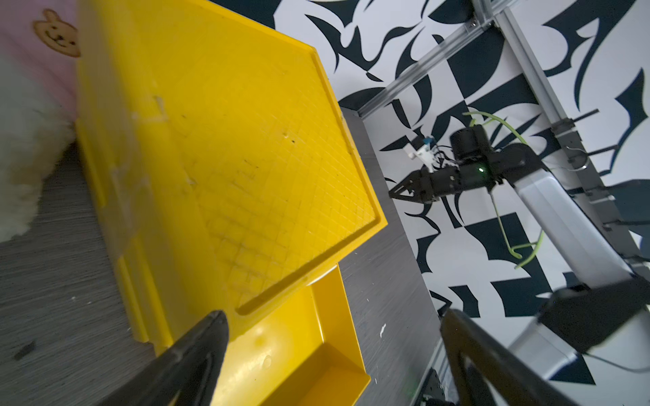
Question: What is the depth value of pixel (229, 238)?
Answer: roughly 12.4 centimetres

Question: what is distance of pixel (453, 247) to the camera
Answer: roughly 73.5 centimetres

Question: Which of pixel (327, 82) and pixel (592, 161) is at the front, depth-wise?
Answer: pixel (327, 82)

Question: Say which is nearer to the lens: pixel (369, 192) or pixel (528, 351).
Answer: pixel (369, 192)

